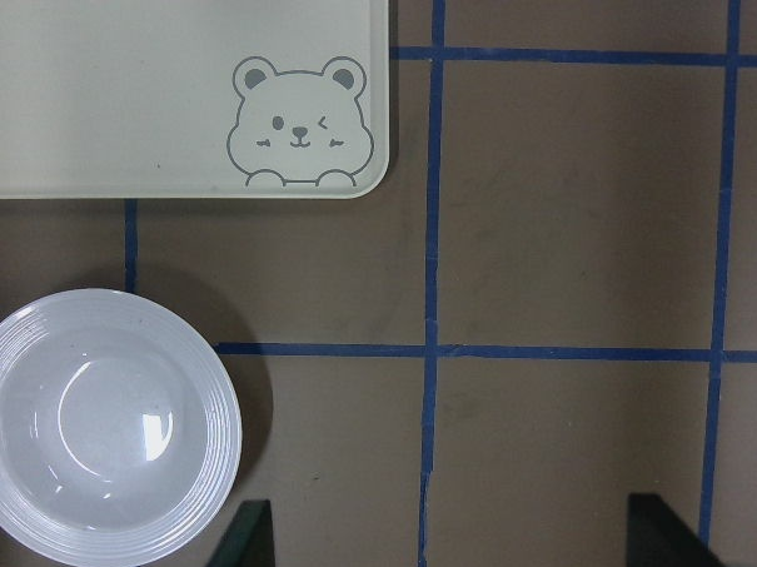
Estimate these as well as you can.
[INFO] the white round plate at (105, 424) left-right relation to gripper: Left.
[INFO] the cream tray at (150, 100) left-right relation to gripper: Left.
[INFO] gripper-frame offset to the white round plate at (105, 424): Left 10.1 inches / down 2.9 inches / forward 12.2 inches.
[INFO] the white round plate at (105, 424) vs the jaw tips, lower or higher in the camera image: Higher.
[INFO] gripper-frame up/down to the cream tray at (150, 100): Up 7.4 inches.
